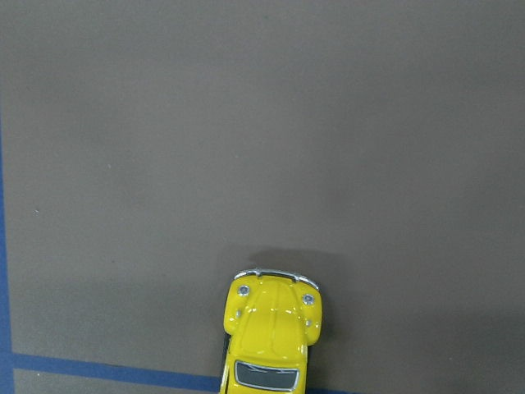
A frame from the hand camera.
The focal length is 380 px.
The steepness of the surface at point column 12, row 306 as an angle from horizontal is 0 degrees.
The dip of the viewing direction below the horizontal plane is 78 degrees.
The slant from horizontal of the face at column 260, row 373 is 22 degrees.
